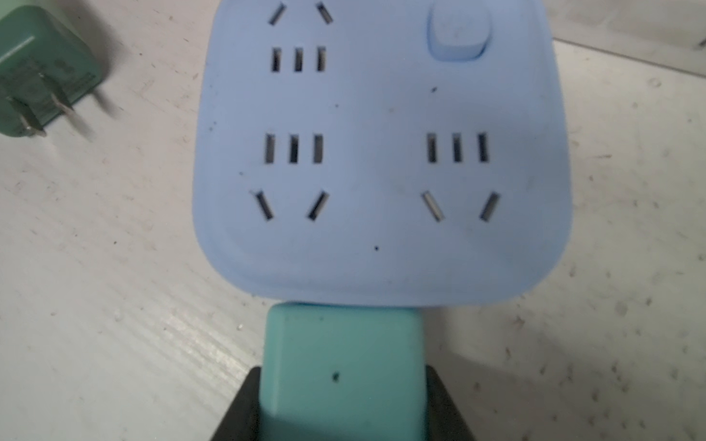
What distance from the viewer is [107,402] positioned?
0.344 feet

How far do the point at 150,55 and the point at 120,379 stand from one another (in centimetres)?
11.1

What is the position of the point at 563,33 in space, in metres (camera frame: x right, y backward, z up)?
(0.075, -0.114, 0.063)

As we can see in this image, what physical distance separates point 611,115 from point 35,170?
210 millimetres

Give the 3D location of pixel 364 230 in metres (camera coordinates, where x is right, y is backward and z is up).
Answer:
(0.003, -0.080, -0.002)

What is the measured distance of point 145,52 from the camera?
123mm

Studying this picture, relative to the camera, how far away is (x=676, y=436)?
3.92 inches

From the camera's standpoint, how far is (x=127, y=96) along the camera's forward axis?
120 millimetres

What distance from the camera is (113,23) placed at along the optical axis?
0.412 ft

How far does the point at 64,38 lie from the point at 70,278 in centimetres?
7.7

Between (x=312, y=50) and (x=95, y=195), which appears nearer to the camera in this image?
(x=312, y=50)

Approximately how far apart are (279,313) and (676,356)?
0.118 metres

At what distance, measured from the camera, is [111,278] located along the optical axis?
110 mm

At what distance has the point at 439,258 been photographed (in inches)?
3.09

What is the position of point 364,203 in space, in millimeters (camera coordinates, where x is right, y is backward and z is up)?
(3, -81, 4)

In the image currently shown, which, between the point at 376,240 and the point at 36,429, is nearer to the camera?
the point at 376,240

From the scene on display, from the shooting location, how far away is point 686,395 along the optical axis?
0.331 ft

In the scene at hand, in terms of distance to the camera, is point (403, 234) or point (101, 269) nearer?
point (403, 234)

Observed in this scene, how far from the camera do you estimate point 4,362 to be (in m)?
0.107

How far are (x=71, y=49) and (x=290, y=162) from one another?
9.4cm

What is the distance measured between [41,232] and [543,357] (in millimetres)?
174
